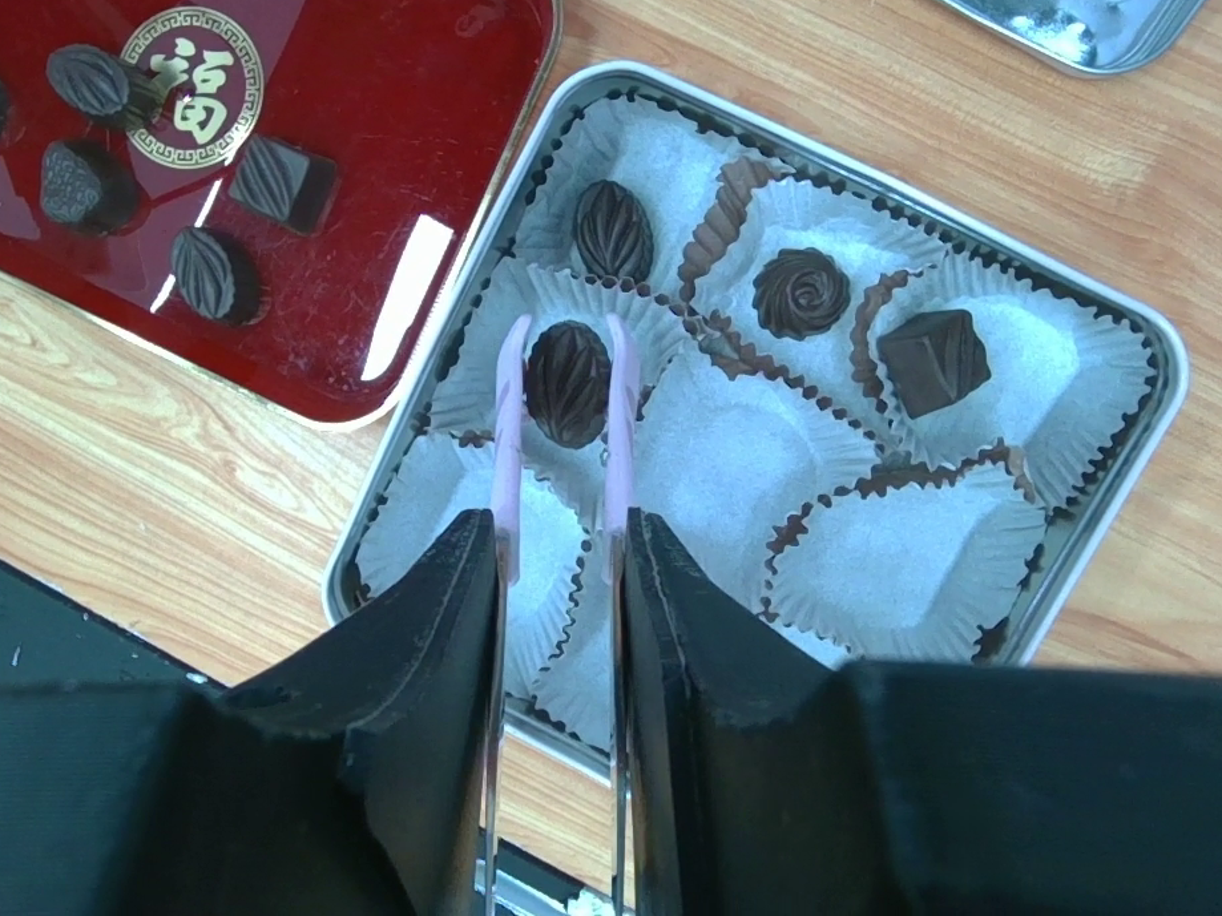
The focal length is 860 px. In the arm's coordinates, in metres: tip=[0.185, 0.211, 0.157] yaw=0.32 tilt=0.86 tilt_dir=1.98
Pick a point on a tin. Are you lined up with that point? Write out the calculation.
Tin: at (1164, 346)
Going straight down, the gripper lands at: (596, 478)
Error right in the image ≈ 0.148 m
Error up in the image ≈ 0.036 m
Image right, in the arm's axes = (cos(yaw), sin(yaw)) = (cos(0.32), sin(0.32)) = (0.949, 0.315)
Image up, in the arm's axes = (-sin(yaw), cos(yaw)) = (-0.315, 0.949)
Move = error right × image right + error up × image up = 0.148 × (0.949, 0.315) + 0.036 × (-0.315, 0.949) = (0.129, 0.081) m
Target = tip + move = (0.185, 0.211) + (0.129, 0.081) = (0.314, 0.292) m
Length of the move = √(0.129² + 0.081²) = 0.152 m
Lined up (within 0.02 m)? 0.152 ≥ 0.02, so no
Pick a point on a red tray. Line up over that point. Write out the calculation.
Red tray: at (392, 180)
Going straight down, the gripper lands at: (596, 478)
Error right in the image ≈ -0.070 m
Error up in the image ≈ 0.100 m
Image right, in the arm's axes = (cos(yaw), sin(yaw)) = (cos(0.32), sin(0.32)) = (0.949, 0.315)
Image up, in the arm's axes = (-sin(yaw), cos(yaw)) = (-0.315, 0.949)
Move = error right × image right + error up × image up = -0.070 × (0.949, 0.315) + 0.100 × (-0.315, 0.949) = (-0.098, 0.073) m
Target = tip + move = (0.185, 0.211) + (-0.098, 0.073) = (0.087, 0.284) m
Length of the move = √((-0.098)² + 0.073²) = 0.122 m
Already lined up (within 0.02 m)? 0.122 ≥ 0.02, so no
